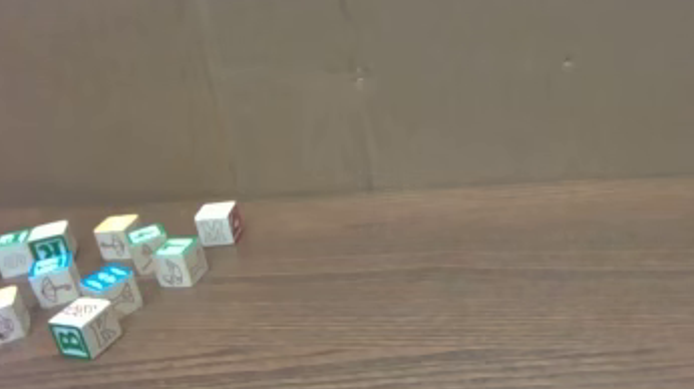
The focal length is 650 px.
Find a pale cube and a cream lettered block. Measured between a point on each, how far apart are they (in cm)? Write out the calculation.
Pale cube: at (85, 323), depth ≈ 44.0 cm
Cream lettered block: at (1, 313), depth ≈ 47.4 cm
Difference across the image ≈ 7.9 cm
Depth difference = 47.4 − 44.0 = 3.4 cm
Straight-line distance = √(difference across the image² + depth difference²) = √(7.9² + 3.4²) = 8.6 cm
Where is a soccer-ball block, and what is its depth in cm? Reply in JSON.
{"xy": [183, 263], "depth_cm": 51.8}
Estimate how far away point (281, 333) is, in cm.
45.1
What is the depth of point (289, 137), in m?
0.66
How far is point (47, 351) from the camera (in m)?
0.47
